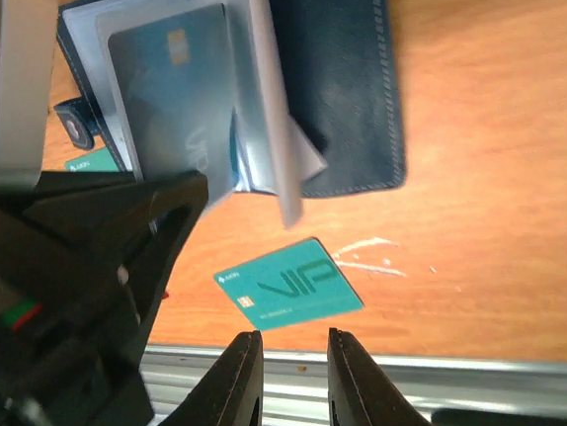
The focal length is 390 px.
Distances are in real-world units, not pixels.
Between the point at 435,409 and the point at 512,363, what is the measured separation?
6.7 cm

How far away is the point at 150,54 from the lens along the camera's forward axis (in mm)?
132

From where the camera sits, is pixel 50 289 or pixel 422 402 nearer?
pixel 50 289

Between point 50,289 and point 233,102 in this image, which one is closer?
point 50,289

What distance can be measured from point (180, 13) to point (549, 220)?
0.167 meters

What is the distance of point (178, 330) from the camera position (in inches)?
12.13

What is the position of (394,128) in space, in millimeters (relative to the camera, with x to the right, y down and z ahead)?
(46, -35, 161)

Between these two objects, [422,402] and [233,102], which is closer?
[233,102]

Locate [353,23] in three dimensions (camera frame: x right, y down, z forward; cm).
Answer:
(2.6, -7.1, 14.4)

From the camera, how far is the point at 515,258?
174 mm

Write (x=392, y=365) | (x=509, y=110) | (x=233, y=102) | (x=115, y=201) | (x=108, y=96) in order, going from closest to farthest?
1. (x=115, y=201)
2. (x=509, y=110)
3. (x=233, y=102)
4. (x=108, y=96)
5. (x=392, y=365)

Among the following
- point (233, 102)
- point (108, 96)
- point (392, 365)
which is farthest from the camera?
point (392, 365)

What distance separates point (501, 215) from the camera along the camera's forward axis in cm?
16.6

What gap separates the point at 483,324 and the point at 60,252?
0.198 m

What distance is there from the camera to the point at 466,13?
13.1cm

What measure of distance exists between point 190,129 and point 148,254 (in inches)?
2.08

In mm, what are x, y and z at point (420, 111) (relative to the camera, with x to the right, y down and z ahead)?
(55, -41, 154)

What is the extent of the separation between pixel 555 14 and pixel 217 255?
199 millimetres

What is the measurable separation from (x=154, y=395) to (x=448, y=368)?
0.949 feet

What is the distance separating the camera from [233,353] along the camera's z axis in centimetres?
8.0

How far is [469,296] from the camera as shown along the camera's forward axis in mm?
194

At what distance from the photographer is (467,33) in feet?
0.440

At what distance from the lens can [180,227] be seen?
0.159 metres
